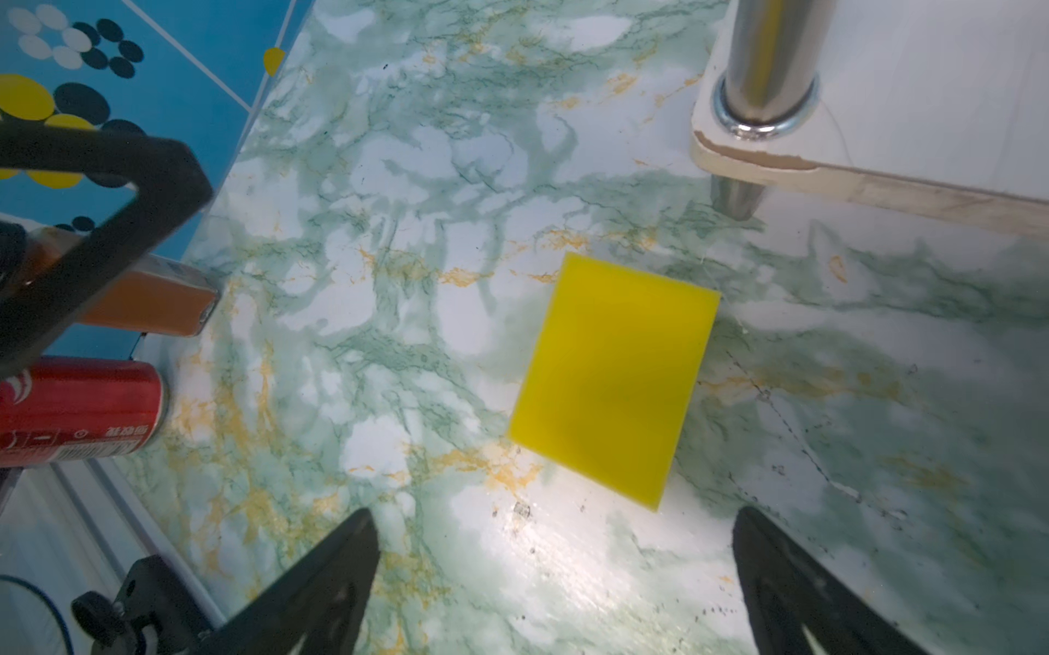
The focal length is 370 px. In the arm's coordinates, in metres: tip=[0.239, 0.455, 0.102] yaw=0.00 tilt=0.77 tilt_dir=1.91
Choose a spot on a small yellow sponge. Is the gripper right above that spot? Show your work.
Small yellow sponge: pixel (606, 389)
Where the gripper would land: (595, 486)
Offset right in the image ~ 0.006 m
Offset up in the image ~ 0.036 m
Image right, in the arm's axes = (cos(yaw), sin(yaw)) = (cos(0.00), sin(0.00)) = (1.000, 0.000)
Image up, in the arm's axes = (-sin(yaw), cos(yaw)) = (0.000, 1.000)
Move = offset right * image right + offset up * image up = 0.006 * (1.000, 0.000) + 0.036 * (0.000, 1.000) = (0.006, 0.036) m
Goal = tip + move = (0.239, 0.455) + (0.006, 0.036) = (0.245, 0.491) m
Distance to move = sqrt(0.006**2 + 0.036**2) = 0.036 m
Lined up (within 0.02 m)? 0.036 >= 0.02, so no
